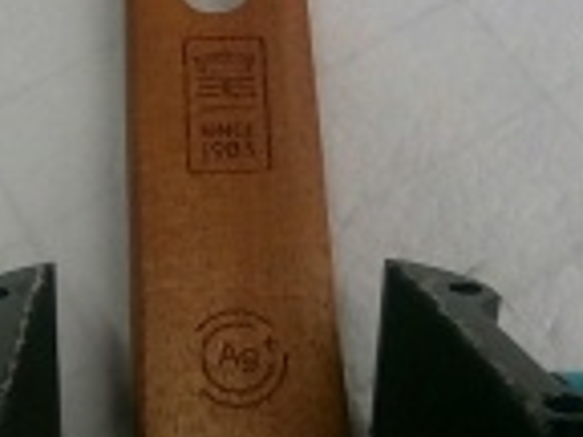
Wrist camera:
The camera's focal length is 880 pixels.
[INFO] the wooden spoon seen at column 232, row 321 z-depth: 10.6cm.
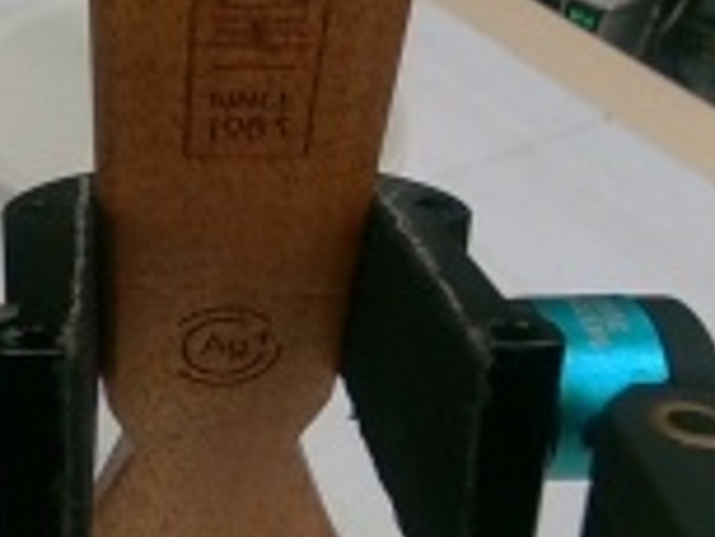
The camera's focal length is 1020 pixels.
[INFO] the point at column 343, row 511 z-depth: 31.3cm.
